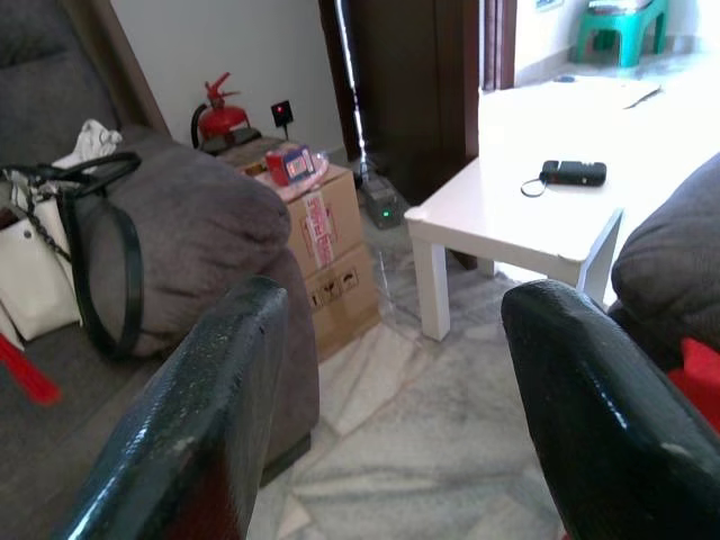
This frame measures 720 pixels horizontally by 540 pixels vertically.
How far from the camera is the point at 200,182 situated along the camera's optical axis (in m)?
0.625

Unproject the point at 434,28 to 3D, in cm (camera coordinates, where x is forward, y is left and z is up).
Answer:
(104.0, -16.3, 55.4)

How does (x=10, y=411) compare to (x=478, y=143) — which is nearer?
(x=10, y=411)

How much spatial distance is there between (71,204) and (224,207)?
23.4 cm

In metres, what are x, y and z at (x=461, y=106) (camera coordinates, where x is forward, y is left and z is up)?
(1.027, -0.221, 0.370)

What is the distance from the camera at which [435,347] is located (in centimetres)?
109.3

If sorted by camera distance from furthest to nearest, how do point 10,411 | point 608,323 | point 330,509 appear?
point 330,509, point 10,411, point 608,323

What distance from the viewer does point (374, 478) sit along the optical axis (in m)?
0.870

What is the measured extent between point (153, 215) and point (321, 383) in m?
0.604

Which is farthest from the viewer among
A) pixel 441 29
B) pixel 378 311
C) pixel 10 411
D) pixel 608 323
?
pixel 378 311

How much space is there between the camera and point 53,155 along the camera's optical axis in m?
0.869

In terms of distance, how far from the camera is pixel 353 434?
3.106ft

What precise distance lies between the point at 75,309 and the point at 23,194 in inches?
7.36

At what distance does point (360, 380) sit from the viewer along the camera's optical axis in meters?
1.052

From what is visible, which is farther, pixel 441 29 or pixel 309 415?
pixel 441 29

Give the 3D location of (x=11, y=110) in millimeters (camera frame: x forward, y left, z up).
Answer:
(839, 650, 294)

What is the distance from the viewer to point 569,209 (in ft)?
2.797

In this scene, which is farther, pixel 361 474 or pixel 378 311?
pixel 378 311

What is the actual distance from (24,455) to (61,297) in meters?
0.207

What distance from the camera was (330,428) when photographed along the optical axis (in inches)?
38.05

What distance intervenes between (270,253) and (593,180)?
0.665 metres

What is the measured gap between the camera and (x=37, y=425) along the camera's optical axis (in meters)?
0.538

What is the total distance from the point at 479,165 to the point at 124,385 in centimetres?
82.8
